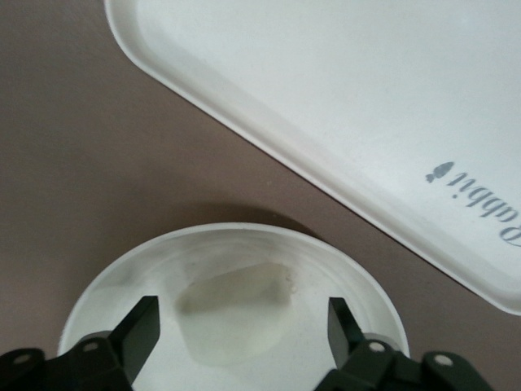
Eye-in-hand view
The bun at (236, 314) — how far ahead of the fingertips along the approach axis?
0.021 m
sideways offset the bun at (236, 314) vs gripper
left: 0.005 m
